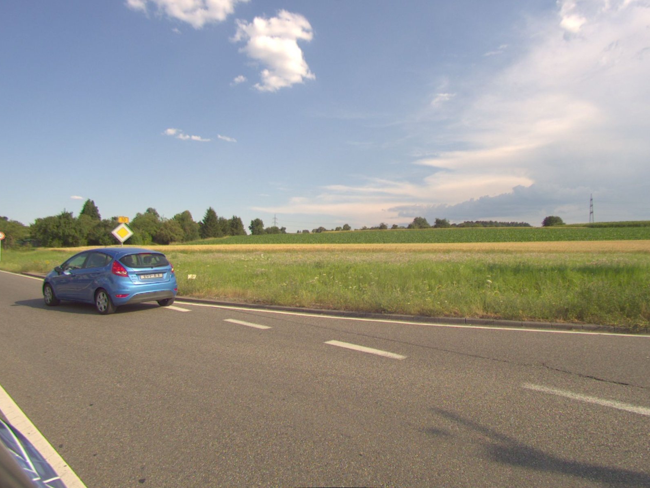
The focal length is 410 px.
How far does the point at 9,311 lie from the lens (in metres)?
9.60

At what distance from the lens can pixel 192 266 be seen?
954 centimetres

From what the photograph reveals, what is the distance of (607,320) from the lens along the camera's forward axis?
727 cm

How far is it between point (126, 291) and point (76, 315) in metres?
1.54

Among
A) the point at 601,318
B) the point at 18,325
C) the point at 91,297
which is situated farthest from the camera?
the point at 91,297

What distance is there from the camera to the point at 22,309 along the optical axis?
999 centimetres

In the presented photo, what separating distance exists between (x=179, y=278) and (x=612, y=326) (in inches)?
334

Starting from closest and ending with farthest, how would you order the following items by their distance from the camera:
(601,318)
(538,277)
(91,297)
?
(601,318) < (91,297) < (538,277)

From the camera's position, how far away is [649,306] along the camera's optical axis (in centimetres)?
768

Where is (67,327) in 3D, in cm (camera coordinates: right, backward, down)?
(-471, -763, 148)

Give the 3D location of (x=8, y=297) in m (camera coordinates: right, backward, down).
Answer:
(-9.34, -12.34, 1.54)

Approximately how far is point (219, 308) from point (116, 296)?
7.45ft

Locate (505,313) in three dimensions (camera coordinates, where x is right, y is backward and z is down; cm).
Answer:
(362, -799, 134)

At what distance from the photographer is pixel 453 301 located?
30.9ft

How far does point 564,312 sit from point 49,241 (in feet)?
281

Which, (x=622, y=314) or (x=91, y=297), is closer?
(x=622, y=314)

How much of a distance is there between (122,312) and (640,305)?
33.9ft

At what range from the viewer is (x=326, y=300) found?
394 inches

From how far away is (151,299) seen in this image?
8446 millimetres

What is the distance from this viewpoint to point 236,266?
21.0 m

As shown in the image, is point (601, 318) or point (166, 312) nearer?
point (601, 318)

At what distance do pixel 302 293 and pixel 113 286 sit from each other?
4.09 m

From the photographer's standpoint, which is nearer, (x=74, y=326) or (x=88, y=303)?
(x=74, y=326)
